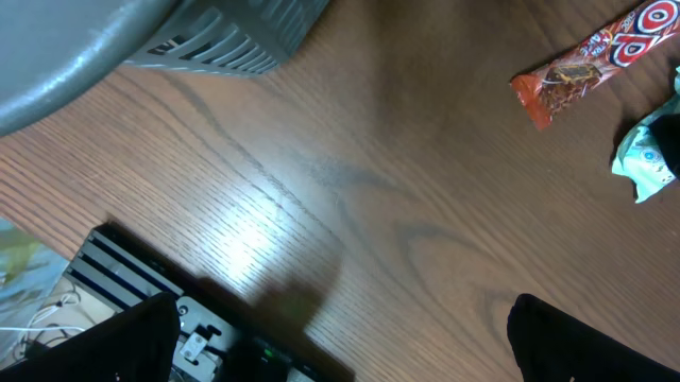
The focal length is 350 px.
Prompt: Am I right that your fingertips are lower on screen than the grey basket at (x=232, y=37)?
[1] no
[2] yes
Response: [2]

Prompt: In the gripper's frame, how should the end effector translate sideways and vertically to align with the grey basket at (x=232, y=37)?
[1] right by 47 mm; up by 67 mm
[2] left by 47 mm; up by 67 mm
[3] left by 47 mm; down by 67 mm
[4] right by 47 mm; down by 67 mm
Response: [2]

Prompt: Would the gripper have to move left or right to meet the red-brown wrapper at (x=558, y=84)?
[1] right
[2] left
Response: [1]

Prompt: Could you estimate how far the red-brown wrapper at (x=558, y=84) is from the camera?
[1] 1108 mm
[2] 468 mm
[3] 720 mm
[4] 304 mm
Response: [4]

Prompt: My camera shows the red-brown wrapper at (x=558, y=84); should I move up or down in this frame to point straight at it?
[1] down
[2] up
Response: [2]

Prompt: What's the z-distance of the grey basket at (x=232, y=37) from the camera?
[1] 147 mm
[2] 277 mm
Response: [1]

